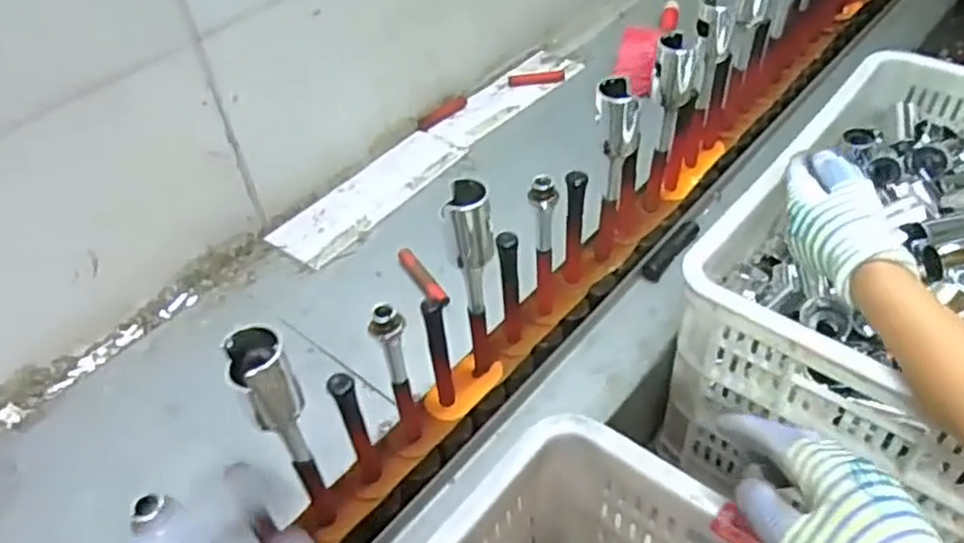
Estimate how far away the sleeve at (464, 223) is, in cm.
57.9
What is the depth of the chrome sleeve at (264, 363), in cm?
47.5
